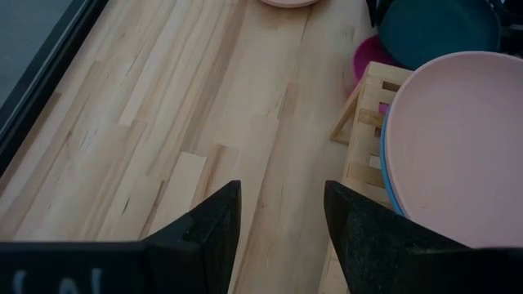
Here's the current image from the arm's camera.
To set a sponge in the opposite half of the image from the part of the blue plate at pixel (393, 199), should the robot put it in the right or left half? Return JSON.
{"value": "left"}

If a curtain were drawn across the photo starting from the right edge, would the blue plate at pixel (393, 199) be hidden before the centre is? Return JSON.
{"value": "yes"}

